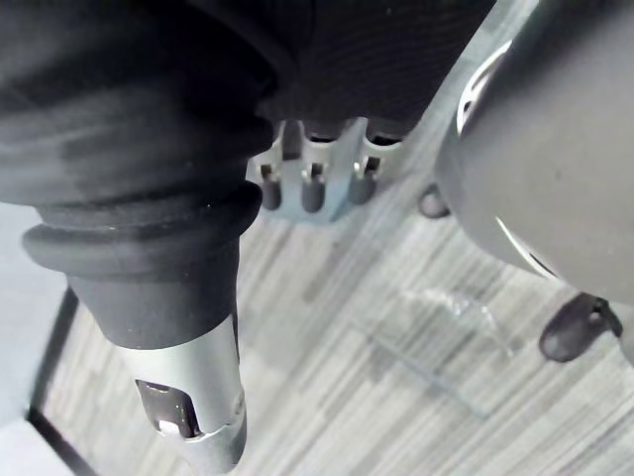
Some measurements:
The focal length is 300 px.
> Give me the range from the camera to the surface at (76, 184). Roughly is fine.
Approximately 4 cm.
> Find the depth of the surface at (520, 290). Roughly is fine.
54 cm, roughly.
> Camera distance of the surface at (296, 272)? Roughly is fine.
Its depth is about 69 cm.
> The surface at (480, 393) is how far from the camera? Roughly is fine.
It's roughly 58 cm from the lens.
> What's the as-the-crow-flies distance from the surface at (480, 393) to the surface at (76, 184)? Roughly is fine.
It comes to 72 cm.
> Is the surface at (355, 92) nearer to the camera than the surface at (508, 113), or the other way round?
It looks like the surface at (355, 92) is nearer.
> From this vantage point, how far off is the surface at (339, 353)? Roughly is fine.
It's roughly 68 cm from the lens.
